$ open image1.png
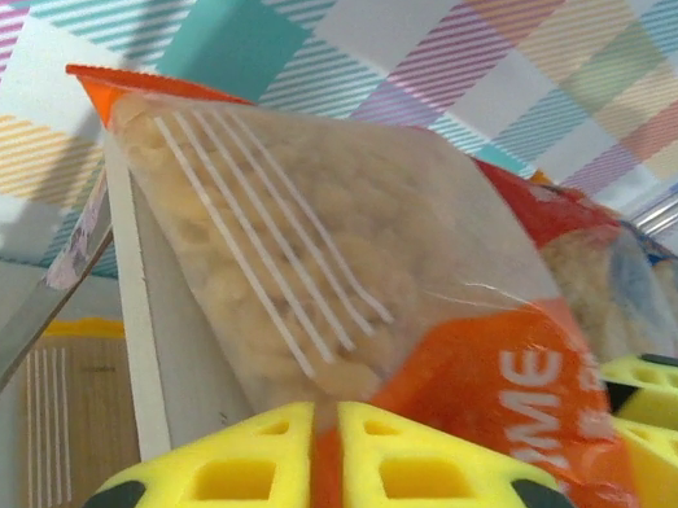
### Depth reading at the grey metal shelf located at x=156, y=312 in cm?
14.1

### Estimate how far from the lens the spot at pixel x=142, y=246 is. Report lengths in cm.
15.0

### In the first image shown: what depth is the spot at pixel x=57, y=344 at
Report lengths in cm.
37.7

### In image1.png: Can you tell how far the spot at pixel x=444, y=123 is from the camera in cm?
51.8

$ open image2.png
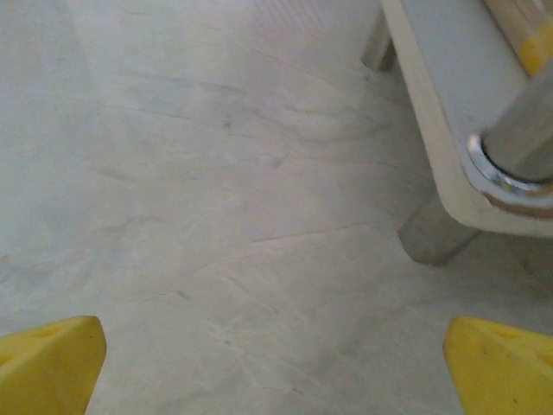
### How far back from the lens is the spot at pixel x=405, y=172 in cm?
19.9

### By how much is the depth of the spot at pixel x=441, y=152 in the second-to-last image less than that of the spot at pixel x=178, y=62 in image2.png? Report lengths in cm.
3.3

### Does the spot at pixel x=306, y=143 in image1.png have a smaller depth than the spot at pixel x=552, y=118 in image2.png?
no

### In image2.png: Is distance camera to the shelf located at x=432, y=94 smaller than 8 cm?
no

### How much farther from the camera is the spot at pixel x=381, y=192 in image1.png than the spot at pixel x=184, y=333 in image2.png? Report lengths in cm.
2.0

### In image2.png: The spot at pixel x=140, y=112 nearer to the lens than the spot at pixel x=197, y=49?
yes

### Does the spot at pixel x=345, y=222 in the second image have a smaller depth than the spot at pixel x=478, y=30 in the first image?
yes

